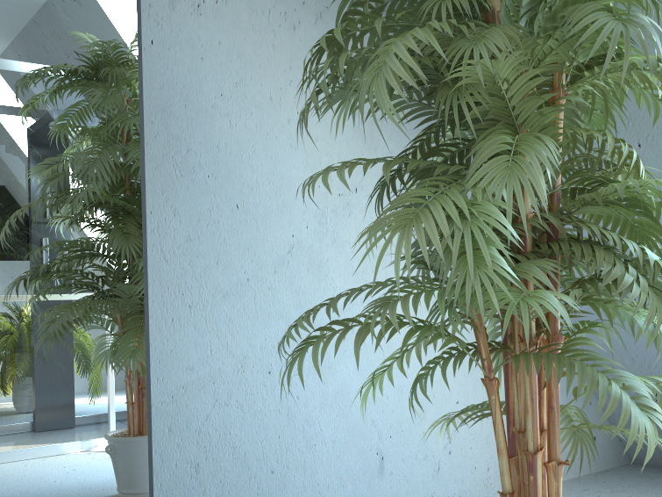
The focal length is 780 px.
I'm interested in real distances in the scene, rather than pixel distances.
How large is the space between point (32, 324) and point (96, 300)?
0.18 meters

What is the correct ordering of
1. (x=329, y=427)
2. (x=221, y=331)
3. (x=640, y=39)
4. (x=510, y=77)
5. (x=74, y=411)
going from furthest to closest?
(x=329, y=427), (x=221, y=331), (x=74, y=411), (x=510, y=77), (x=640, y=39)

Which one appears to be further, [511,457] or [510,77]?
[511,457]

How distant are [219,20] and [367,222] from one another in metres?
0.81

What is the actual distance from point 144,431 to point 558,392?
121 centimetres

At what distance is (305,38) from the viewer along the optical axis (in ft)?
8.47

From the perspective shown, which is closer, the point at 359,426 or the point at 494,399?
the point at 494,399

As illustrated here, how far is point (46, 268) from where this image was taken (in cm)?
208

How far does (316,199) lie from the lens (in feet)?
8.39

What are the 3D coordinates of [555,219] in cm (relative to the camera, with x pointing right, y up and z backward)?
(43, 6, -148)

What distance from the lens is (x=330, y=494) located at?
2.51m

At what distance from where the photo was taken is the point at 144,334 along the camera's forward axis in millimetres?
2212

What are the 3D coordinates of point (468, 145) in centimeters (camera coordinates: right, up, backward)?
(27, 20, -152)

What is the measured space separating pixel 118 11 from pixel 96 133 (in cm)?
36

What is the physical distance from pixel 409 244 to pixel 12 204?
4.25 ft

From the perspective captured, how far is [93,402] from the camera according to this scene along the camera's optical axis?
2.12m

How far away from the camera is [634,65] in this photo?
56.3 inches

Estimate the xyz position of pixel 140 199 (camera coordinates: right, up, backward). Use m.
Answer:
(-0.54, 0.14, -2.24)

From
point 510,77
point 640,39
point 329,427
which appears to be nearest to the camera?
point 640,39

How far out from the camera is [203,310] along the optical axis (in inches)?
90.7

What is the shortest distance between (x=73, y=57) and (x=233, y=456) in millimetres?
1219

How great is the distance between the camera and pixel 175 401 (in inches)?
87.9

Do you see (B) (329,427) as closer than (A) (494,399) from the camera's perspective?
No
